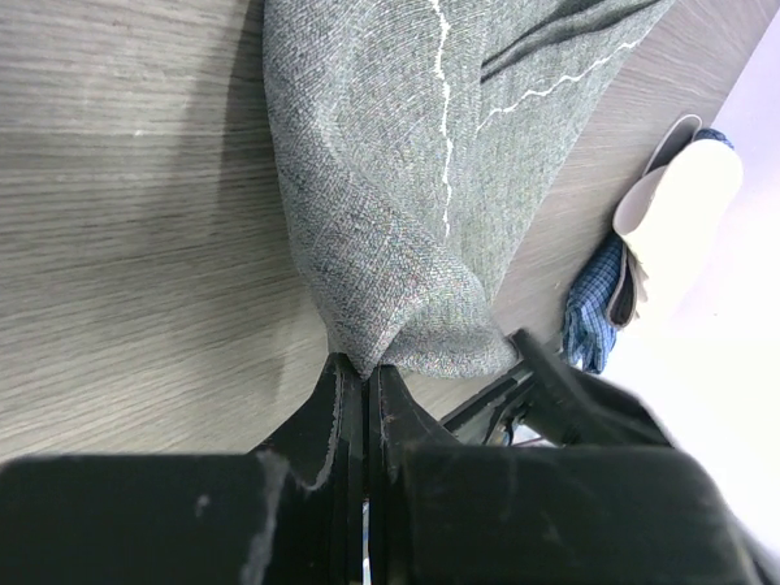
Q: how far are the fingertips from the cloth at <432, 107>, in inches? 3.9 in
